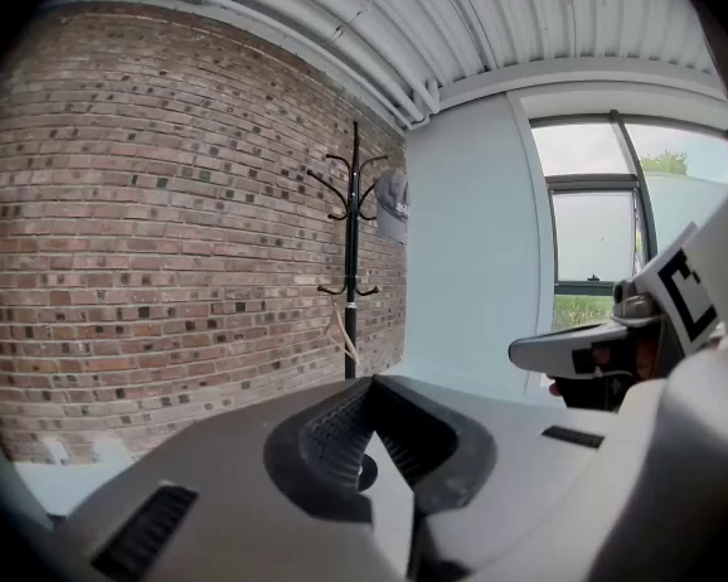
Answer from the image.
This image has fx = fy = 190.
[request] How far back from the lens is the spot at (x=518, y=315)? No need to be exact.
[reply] approximately 1.13m
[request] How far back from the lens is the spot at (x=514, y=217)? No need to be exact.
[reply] approximately 1.09m
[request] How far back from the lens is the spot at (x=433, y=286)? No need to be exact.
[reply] approximately 1.58m
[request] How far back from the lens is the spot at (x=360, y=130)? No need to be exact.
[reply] approximately 1.18m
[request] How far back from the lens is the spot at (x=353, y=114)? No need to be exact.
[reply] approximately 1.11m
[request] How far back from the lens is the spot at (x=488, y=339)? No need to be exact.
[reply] approximately 1.28m
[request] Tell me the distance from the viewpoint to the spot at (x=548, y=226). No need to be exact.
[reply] approximately 0.94m
